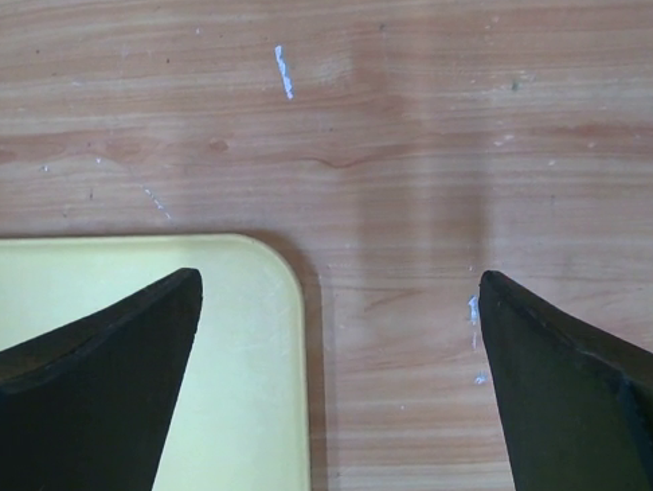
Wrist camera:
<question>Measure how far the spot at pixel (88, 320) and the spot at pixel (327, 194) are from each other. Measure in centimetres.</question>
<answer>15.4 cm</answer>
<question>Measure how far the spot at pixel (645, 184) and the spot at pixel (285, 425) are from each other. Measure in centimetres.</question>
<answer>20.0 cm</answer>
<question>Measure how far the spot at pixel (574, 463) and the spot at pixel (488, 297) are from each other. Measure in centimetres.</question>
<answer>6.0 cm</answer>
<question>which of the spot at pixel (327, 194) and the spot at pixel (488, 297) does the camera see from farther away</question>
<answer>the spot at pixel (327, 194)</answer>
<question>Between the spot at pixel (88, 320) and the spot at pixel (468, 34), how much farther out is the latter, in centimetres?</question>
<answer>12.2 cm</answer>
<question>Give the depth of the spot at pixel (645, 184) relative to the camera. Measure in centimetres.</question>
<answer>22.1 cm</answer>
